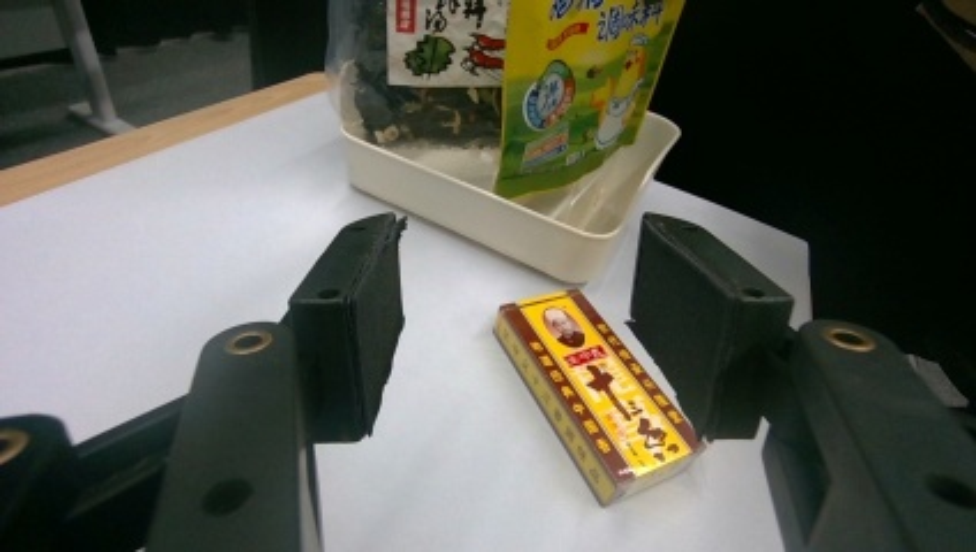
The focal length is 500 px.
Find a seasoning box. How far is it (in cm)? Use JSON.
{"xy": [624, 431], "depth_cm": 24.8}
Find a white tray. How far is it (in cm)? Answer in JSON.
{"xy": [553, 231], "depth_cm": 32.8}
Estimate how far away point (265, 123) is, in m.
0.46
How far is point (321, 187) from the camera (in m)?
0.40
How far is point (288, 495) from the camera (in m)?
0.05
